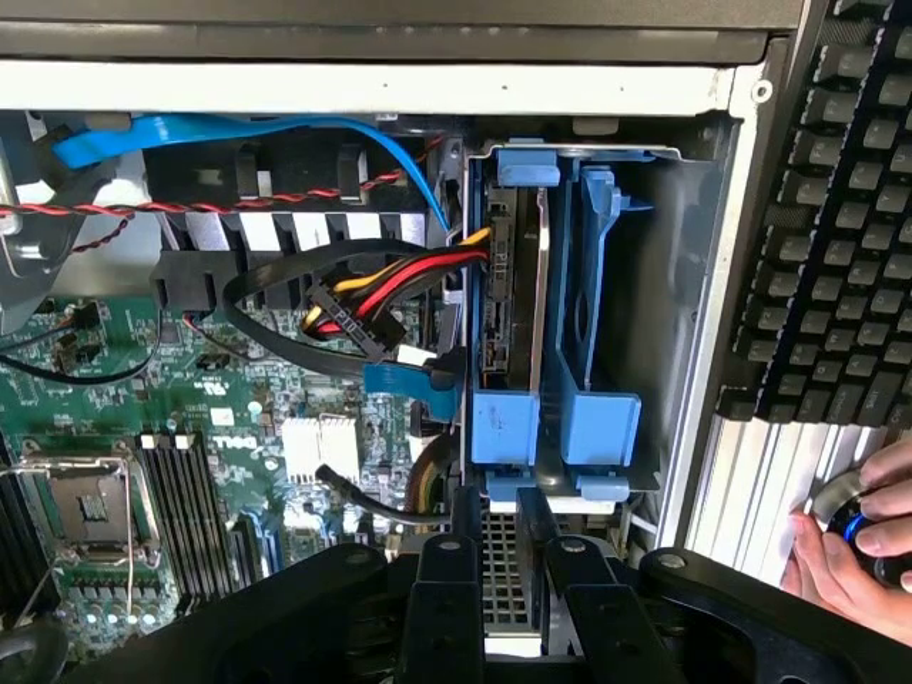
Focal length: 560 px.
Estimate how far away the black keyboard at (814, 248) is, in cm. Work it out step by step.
True size: about 20.0 cm
Endpoints: (814, 50), (814, 421)
Apparent size = 421 - 50 = 371 px
Distance = focal length * true size / apparent size = 560 * 20.0 / 371 = 30.2 cm
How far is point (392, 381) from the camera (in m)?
0.138
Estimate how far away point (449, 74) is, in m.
0.133
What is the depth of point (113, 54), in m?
0.131
